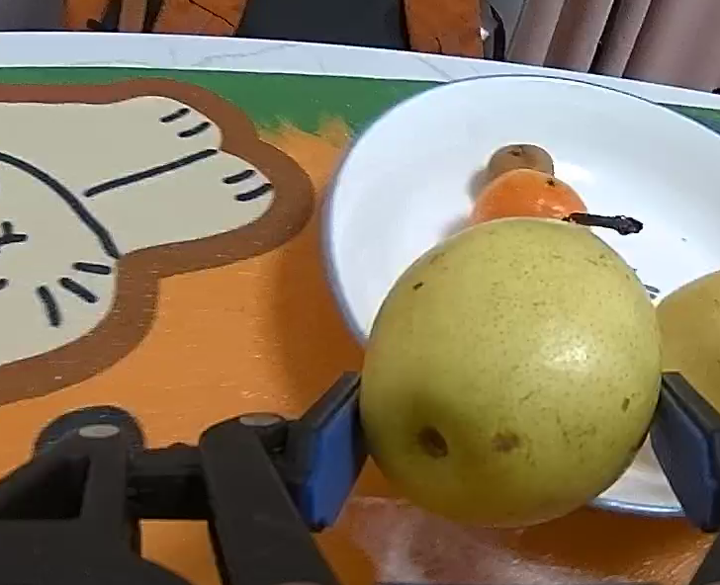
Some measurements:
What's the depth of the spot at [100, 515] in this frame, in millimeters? 82 mm, roughly.
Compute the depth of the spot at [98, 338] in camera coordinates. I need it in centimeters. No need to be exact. Maybe 24 cm.
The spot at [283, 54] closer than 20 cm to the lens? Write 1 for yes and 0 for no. 0
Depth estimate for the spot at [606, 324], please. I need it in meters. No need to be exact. Maybe 0.12 m.
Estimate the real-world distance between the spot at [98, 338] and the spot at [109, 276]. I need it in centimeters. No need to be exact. It comes to 3 cm.
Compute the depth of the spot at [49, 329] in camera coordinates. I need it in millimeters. The depth is 243 mm.
